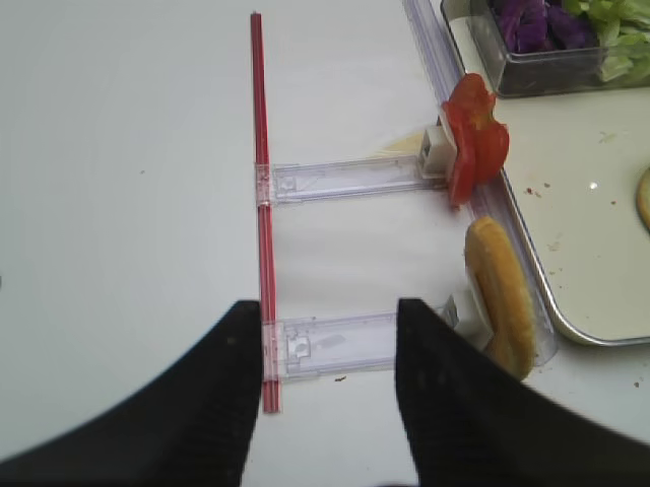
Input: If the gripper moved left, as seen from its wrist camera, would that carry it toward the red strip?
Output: yes
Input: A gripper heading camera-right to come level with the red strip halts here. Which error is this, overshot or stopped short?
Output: overshot
